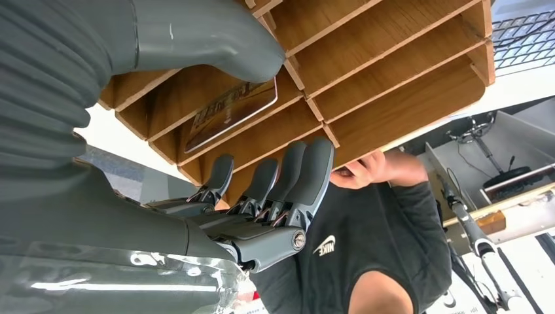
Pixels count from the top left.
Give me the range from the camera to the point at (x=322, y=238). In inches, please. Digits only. 30.8
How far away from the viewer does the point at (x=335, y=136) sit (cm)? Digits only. 20.2
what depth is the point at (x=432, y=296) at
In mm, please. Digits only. 739
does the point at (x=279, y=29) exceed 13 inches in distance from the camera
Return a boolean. False
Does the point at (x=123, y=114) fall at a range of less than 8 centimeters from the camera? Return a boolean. False
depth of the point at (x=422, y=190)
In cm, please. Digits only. 81.3
